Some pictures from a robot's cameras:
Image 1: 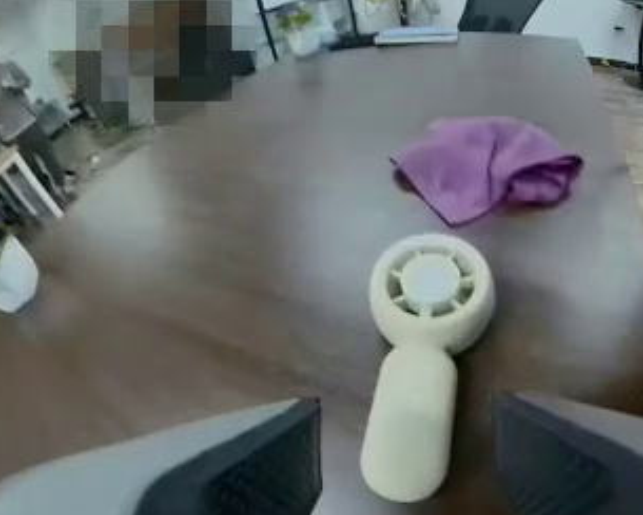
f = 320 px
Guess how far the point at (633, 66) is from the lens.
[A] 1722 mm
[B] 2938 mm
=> A
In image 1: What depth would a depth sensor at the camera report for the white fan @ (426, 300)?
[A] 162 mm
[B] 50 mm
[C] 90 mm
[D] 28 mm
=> A
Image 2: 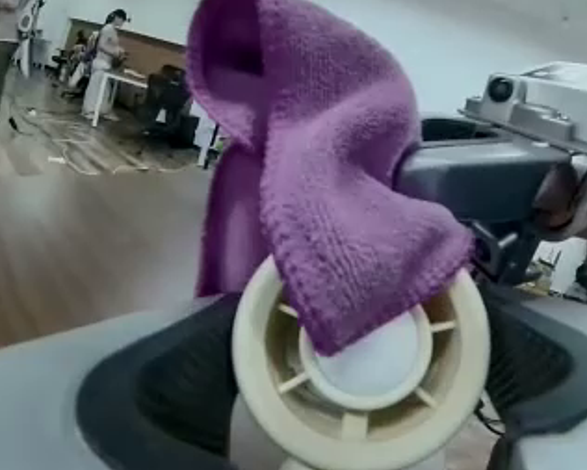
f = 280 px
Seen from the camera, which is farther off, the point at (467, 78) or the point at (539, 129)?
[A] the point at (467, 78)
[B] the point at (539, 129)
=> A
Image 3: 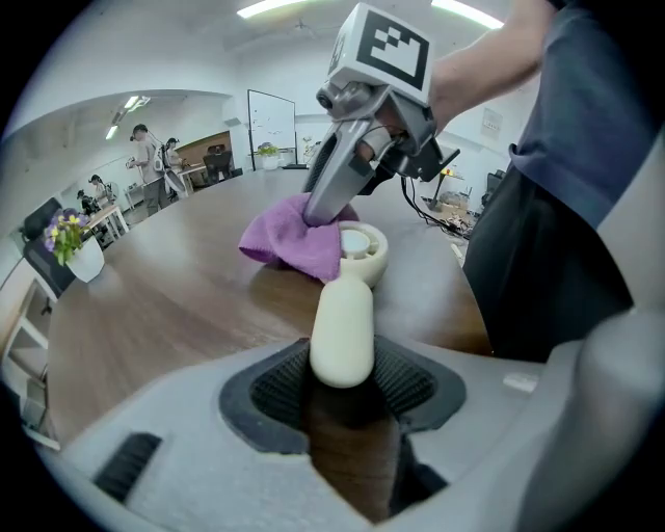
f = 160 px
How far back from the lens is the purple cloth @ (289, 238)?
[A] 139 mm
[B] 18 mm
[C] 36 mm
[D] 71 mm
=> A
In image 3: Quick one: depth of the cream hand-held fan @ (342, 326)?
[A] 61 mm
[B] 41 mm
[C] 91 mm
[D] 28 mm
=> C
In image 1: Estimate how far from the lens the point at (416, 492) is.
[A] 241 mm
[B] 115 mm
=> B
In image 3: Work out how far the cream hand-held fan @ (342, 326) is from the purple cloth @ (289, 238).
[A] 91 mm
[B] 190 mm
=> A
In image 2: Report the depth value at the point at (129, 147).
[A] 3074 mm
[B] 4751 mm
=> A
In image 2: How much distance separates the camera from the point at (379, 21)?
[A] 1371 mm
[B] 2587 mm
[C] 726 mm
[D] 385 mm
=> B
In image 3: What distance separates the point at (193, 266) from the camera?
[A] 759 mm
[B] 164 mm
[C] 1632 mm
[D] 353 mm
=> B
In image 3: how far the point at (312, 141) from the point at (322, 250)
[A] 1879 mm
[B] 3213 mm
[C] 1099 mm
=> B
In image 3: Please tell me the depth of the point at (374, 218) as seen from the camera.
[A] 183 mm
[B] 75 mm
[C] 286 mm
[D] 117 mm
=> C
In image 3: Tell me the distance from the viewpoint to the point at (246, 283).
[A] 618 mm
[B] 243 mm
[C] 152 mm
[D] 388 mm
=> C
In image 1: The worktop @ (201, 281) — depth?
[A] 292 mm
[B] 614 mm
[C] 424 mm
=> A
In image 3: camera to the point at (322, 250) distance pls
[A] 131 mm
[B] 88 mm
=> A
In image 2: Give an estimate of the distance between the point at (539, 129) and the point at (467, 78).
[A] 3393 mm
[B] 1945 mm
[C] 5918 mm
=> A
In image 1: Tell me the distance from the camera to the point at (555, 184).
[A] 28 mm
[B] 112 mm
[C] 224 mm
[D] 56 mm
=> C
